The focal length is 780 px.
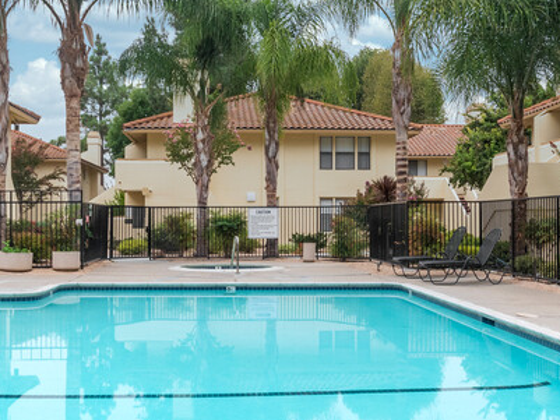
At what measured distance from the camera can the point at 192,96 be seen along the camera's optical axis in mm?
23592

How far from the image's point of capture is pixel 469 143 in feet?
109

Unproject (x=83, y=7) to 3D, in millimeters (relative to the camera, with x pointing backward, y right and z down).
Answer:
(-17952, -4575, -4680)

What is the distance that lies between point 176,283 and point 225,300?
160cm

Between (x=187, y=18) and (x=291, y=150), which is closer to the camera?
(x=187, y=18)

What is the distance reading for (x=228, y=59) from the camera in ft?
74.1

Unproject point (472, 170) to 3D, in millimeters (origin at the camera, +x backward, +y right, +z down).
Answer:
(-31709, 7661, -1549)

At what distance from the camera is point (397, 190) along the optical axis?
784 inches

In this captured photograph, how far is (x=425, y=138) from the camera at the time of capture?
3861 centimetres

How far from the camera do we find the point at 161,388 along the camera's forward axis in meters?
7.06

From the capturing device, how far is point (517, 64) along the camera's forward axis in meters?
16.5

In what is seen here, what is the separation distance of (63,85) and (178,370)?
1210cm

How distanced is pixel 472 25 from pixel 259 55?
24.2 feet

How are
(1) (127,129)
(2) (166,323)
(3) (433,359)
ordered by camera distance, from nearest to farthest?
(3) (433,359)
(2) (166,323)
(1) (127,129)

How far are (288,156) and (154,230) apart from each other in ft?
24.8

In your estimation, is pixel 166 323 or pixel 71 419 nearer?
pixel 71 419

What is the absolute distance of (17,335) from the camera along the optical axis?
9885 mm

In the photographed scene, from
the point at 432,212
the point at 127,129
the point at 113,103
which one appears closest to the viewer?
the point at 432,212

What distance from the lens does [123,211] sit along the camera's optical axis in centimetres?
2854

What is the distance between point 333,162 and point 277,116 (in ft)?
32.7

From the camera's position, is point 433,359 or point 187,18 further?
point 187,18

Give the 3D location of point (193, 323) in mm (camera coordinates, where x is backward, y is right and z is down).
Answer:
(-11318, -1278, 1656)

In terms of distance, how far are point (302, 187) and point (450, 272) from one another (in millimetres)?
15263
